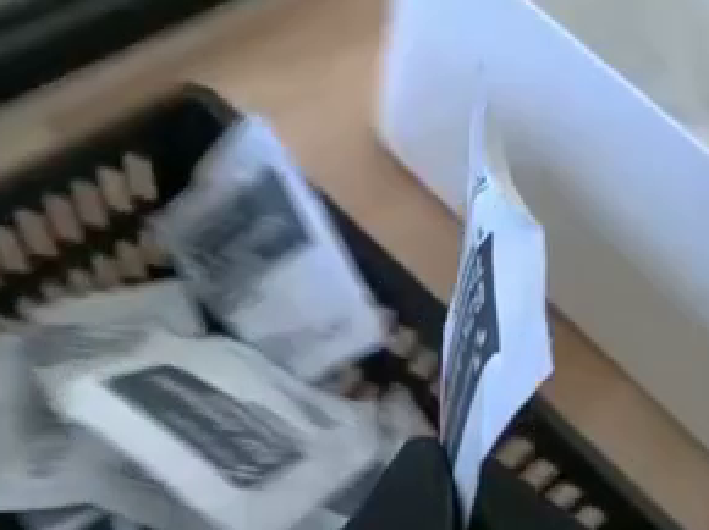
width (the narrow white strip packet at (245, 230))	5.6 cm
